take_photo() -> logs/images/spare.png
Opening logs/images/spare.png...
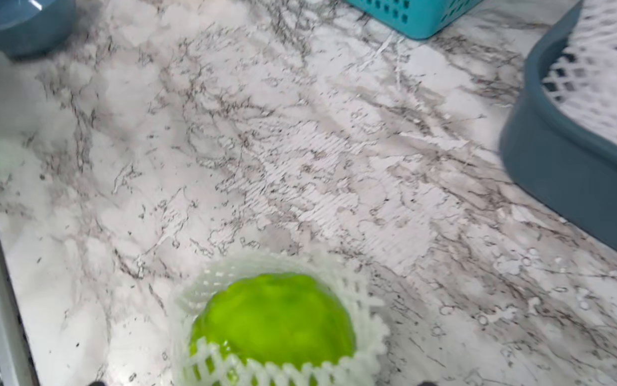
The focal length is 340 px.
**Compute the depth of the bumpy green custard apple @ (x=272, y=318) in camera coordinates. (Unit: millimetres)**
130

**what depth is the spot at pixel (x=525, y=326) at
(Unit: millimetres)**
205

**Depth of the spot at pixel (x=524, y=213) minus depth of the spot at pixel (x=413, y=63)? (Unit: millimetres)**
-84

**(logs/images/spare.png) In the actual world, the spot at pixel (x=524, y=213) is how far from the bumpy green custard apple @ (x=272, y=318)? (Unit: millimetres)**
197

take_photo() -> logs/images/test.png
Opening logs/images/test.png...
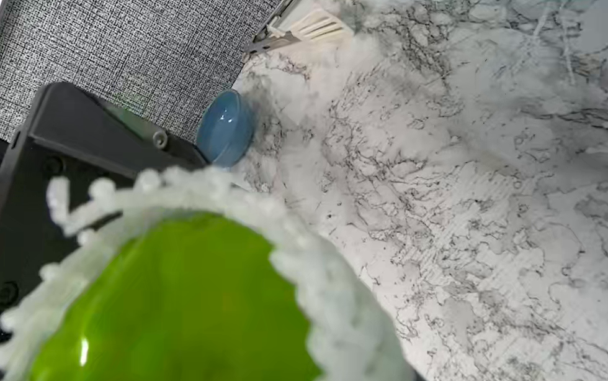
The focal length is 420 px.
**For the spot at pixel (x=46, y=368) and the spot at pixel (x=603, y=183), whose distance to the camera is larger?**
spot at pixel (x=603, y=183)

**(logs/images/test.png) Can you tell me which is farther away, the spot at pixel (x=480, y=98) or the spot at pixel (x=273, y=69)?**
spot at pixel (x=273, y=69)

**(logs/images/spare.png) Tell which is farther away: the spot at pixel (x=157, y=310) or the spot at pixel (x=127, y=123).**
spot at pixel (x=127, y=123)

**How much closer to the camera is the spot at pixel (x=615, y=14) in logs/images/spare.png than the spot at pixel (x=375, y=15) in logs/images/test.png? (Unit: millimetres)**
266

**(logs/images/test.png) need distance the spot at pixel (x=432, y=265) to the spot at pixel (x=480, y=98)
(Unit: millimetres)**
132

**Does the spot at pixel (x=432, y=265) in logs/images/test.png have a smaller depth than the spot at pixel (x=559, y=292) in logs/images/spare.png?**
no

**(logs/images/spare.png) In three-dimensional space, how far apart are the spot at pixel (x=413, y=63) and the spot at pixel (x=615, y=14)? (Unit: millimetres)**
132

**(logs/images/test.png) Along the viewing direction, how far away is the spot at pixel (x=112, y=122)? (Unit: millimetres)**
124

